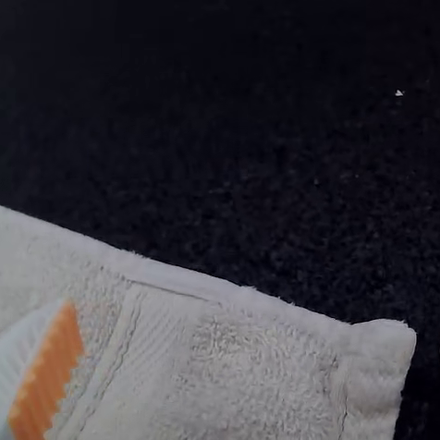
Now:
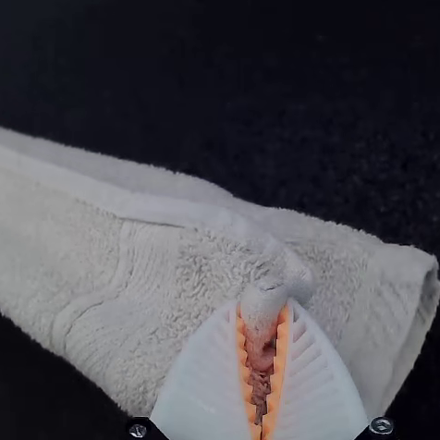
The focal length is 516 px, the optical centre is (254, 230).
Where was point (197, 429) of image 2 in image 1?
out of view
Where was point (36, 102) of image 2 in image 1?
out of view
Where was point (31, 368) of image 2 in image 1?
out of view
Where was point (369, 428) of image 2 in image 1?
on the gripper
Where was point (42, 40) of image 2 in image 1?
out of view
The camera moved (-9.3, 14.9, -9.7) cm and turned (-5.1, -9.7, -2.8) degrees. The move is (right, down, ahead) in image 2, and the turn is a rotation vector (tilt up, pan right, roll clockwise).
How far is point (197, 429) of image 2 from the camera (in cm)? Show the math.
Same point in image 1: out of view, so can't triangulate
Depth by eye ≈ 8.8 cm
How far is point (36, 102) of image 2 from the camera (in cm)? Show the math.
Same point in image 1: out of view, so can't triangulate
Depth by eye ≈ 32.3 cm
